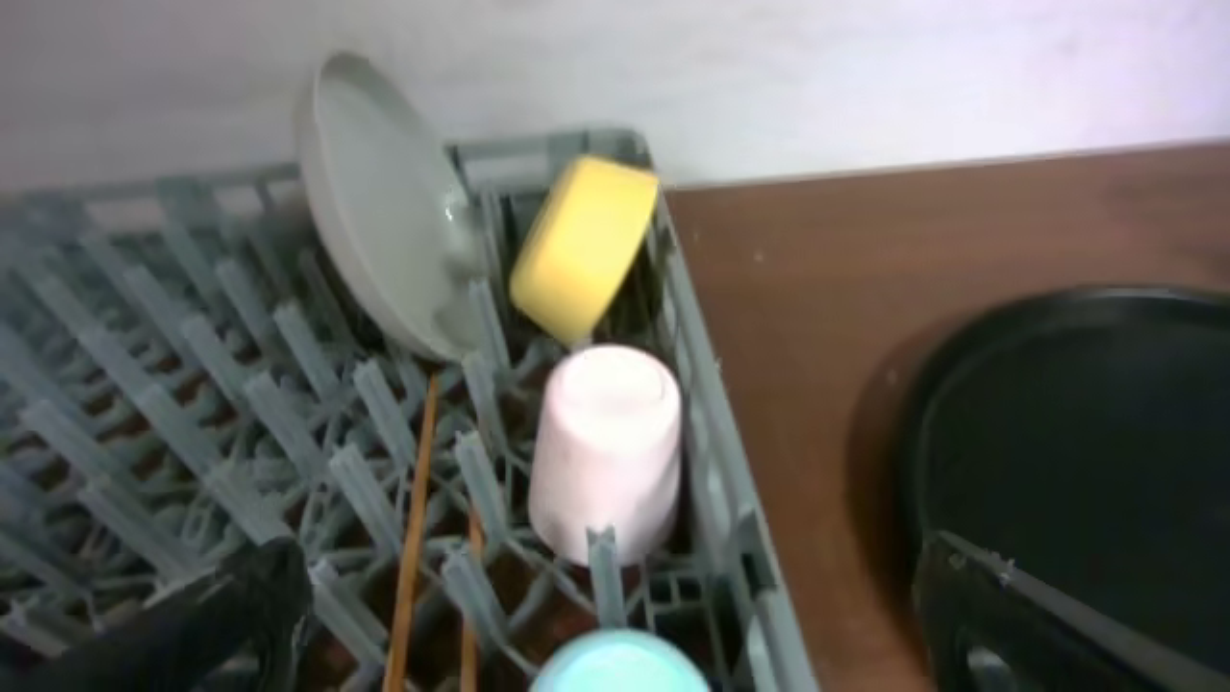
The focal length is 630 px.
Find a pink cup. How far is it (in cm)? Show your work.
Position in the image: (604, 477)
Edges: (535, 454), (677, 454)
Apparent size = 677 - 535 = 142 px
Actual size ≈ 6.1 cm
Depth = focal length * actual size / apparent size = 630 * 6.1 / 142 = 27.1 cm
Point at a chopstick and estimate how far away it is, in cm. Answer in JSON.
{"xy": [404, 631], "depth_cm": 27.8}
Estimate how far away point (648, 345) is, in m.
0.41
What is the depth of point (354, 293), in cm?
29.6
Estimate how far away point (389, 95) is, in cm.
38.9
